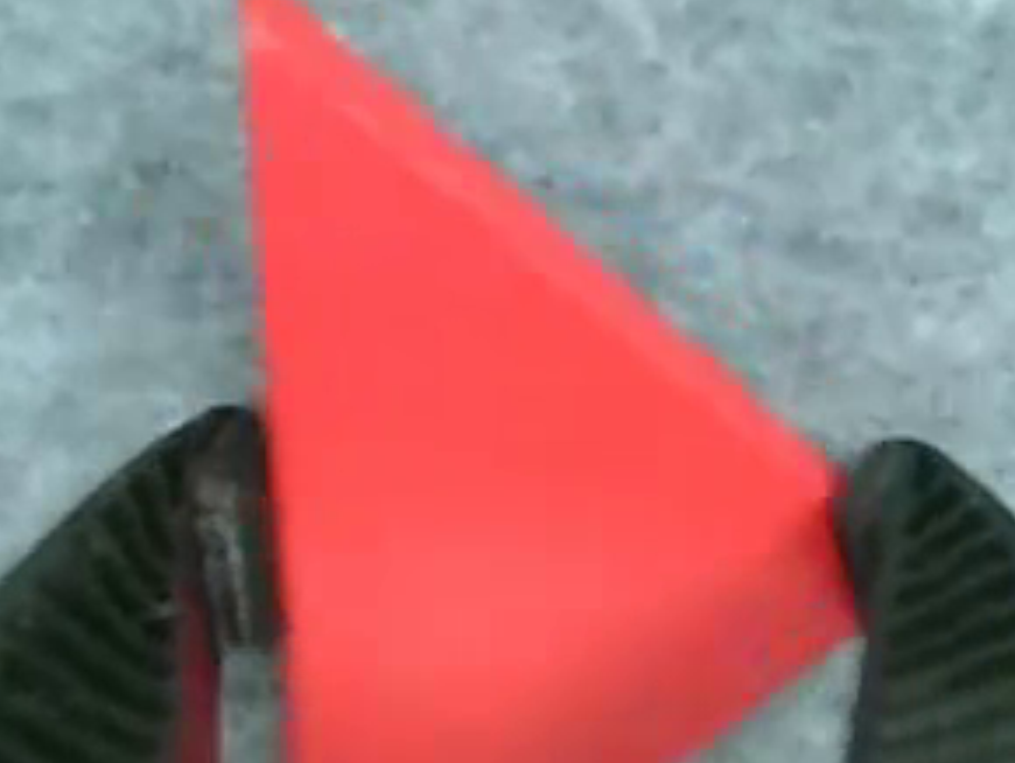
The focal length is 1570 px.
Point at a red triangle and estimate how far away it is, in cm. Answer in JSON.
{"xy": [554, 547], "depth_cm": 11.2}
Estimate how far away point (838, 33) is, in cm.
11.1
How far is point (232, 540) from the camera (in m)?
0.107
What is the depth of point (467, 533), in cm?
11.2
